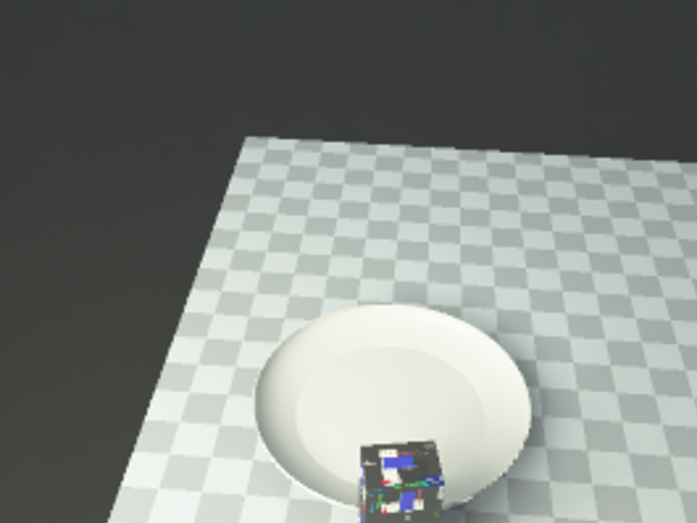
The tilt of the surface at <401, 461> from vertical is 90°.
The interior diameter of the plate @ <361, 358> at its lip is 230 mm.
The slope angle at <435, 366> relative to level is 2°.
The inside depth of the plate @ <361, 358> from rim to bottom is 21 mm.
